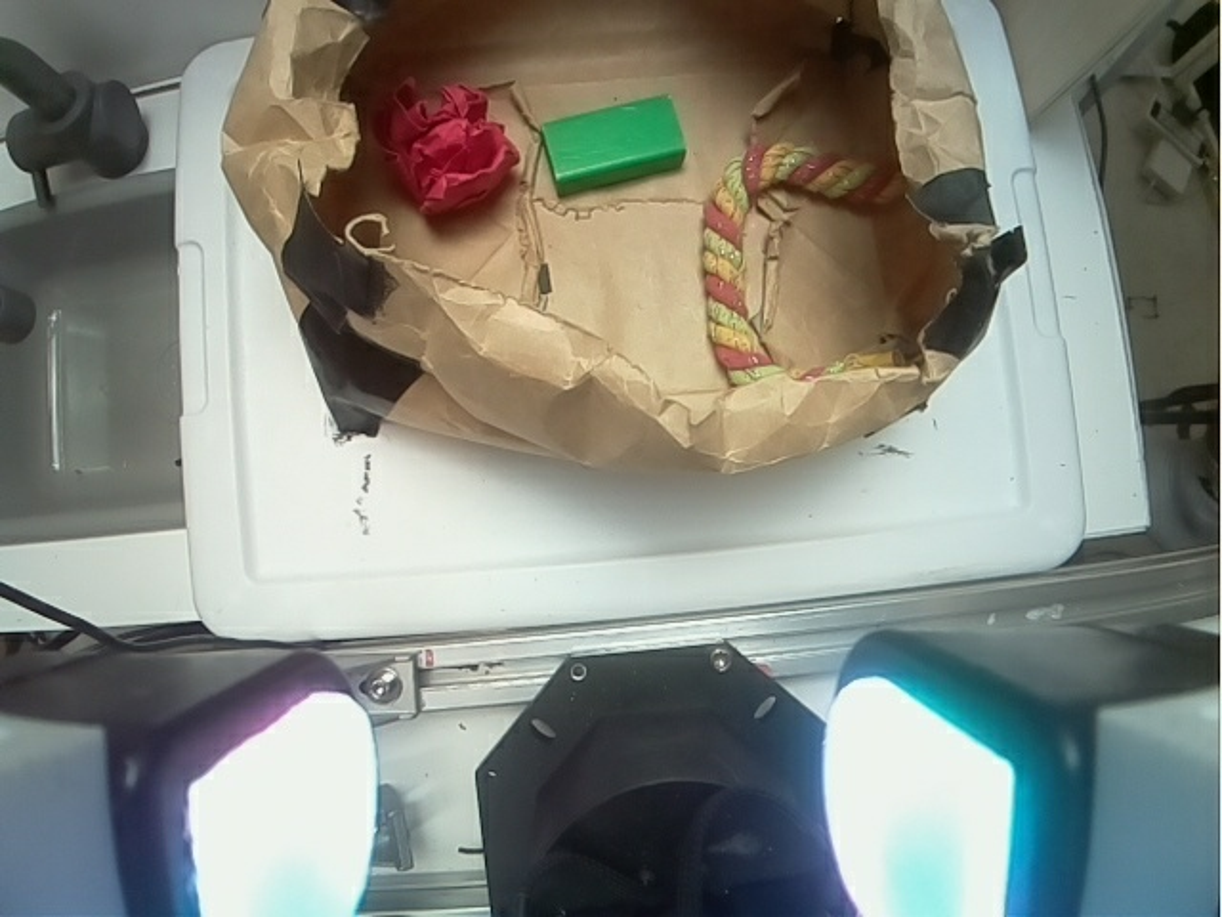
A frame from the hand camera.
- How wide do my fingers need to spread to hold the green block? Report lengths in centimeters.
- Around 3.5 centimeters.
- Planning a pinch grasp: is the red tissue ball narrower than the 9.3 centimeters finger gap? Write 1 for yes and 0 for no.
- 1
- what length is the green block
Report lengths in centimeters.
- Around 6.2 centimeters.
